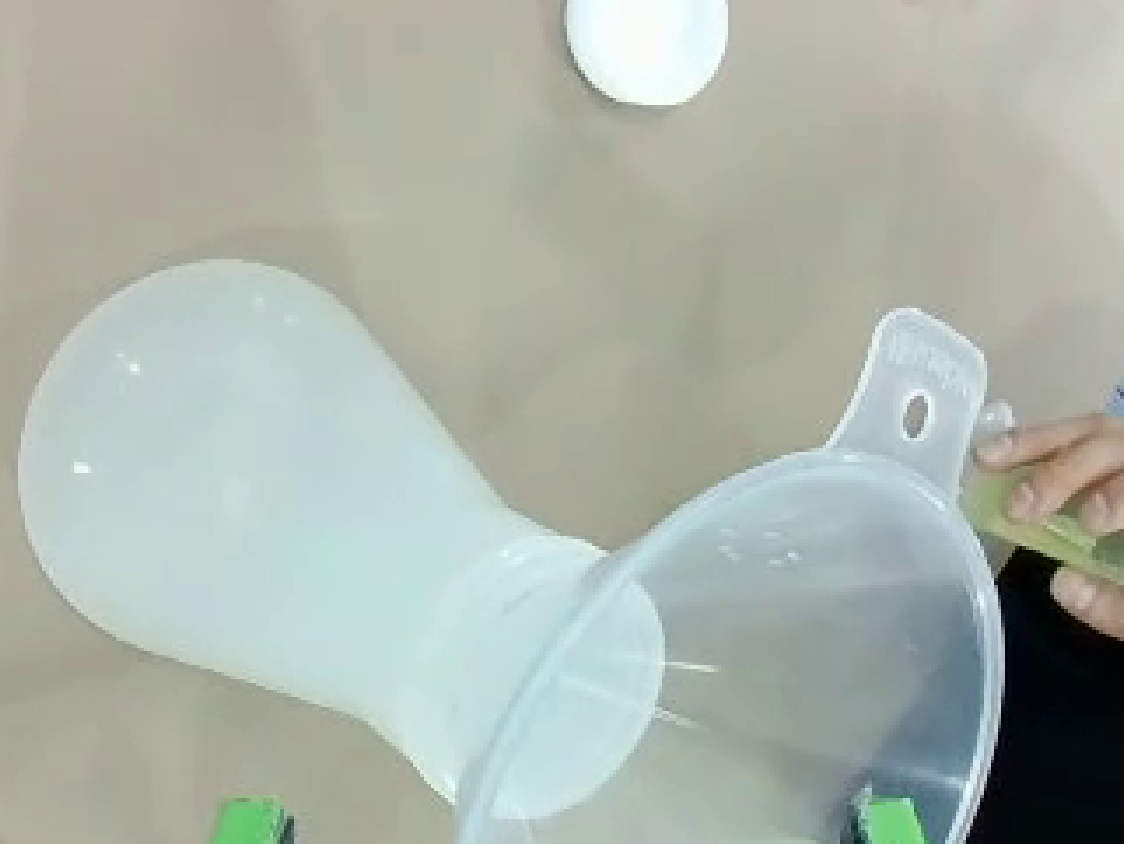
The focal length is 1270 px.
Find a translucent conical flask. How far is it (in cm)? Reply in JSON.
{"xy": [246, 495], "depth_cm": 33.8}
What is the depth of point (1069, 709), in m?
0.554
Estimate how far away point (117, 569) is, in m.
0.326
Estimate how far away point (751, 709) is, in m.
0.203
